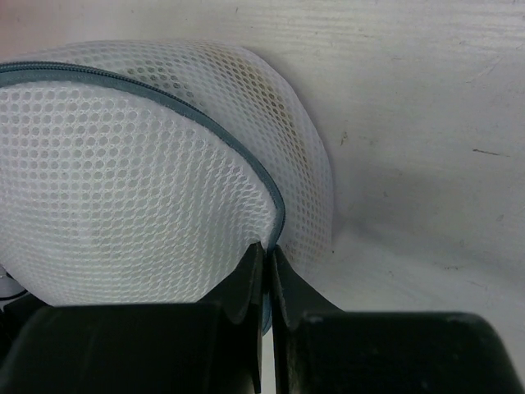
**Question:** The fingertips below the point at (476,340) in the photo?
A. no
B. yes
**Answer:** A

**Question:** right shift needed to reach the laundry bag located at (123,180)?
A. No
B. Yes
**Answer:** A

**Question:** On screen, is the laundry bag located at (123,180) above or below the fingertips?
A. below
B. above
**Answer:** B

